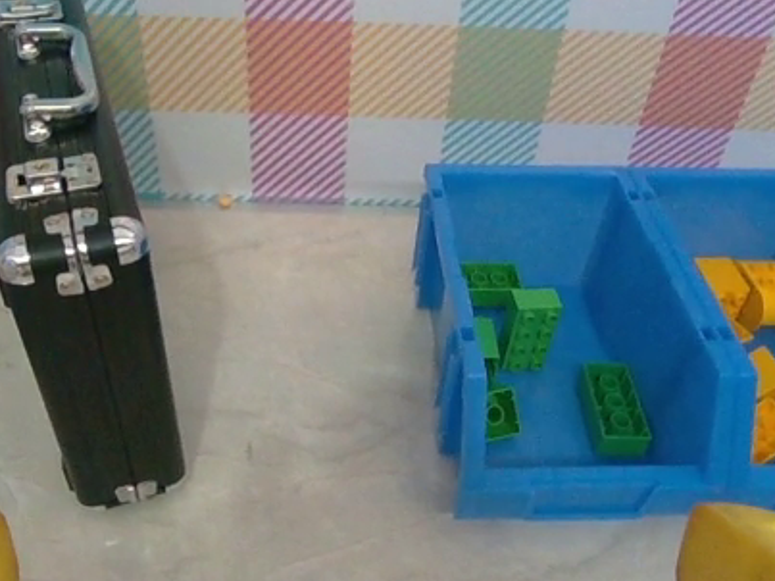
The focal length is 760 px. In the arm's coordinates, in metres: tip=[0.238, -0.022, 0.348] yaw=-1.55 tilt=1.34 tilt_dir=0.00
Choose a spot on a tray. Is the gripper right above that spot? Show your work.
Tray: pixel (600, 481)
Where the gripper would land: below the picture
Gap right in the picture ≈ 0.164 m
Gap up in the picture ≈ 0.202 m
Picture right, in the arm's axes = (cos(yaw), sin(yaw)) = (cos(-1.55), sin(-1.55)) = (0.021, -1.000)
Picture up, in the arm's axes = (-sin(yaw), cos(yaw)) = (1.000, 0.021)
Move = gap right * picture right + gap up * picture up = 0.164 * (0.021, -1.000) + 0.202 * (1.000, 0.021) = (0.205, -0.160) m
Target = tip + move = (0.238, -0.022) + (0.205, -0.160) = (0.443, -0.182) m
Distance to move = sqrt(0.205^2 + (-0.160)^2) = 0.260 m
Lined up (within 0.02 m)? 0.260 >= 0.02, so no
